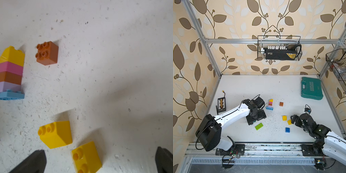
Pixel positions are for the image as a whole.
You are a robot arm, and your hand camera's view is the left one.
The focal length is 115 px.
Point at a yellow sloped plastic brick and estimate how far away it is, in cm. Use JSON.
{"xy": [86, 162], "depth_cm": 12.7}
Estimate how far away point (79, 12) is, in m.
0.217
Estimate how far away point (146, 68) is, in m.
0.149
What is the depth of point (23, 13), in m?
0.299
